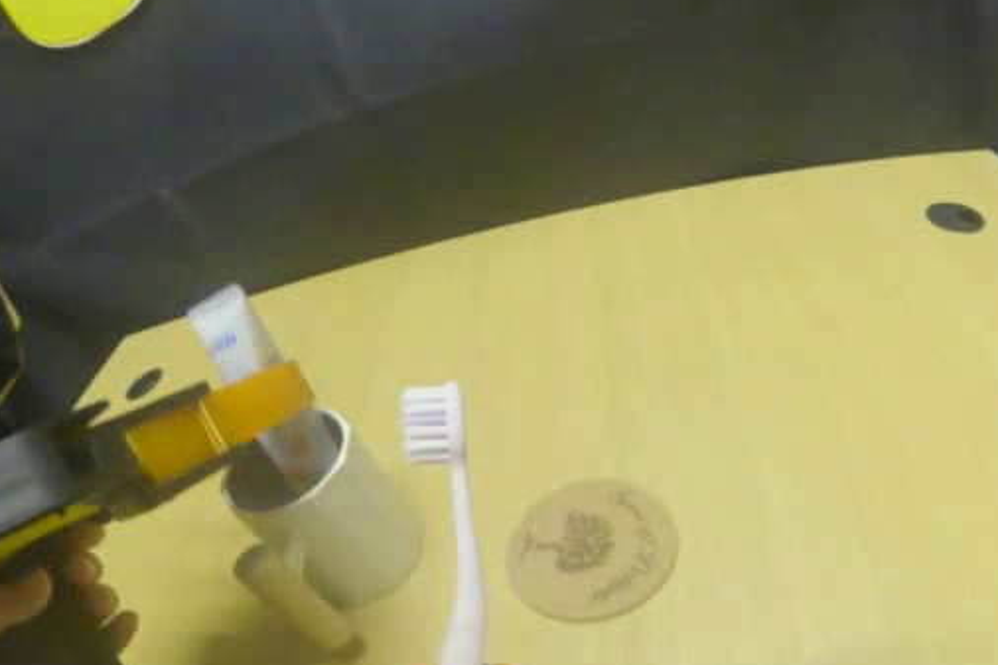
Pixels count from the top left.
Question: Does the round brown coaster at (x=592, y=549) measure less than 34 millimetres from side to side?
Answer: no

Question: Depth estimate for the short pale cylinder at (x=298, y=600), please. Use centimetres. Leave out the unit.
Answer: 22.9

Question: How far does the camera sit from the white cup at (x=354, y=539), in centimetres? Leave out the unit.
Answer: 26.6

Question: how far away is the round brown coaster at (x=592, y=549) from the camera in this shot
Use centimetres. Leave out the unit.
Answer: 27.5

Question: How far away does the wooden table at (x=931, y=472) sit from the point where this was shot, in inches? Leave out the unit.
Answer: 9.3

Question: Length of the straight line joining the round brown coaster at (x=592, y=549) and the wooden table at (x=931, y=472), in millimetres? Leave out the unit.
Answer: 171

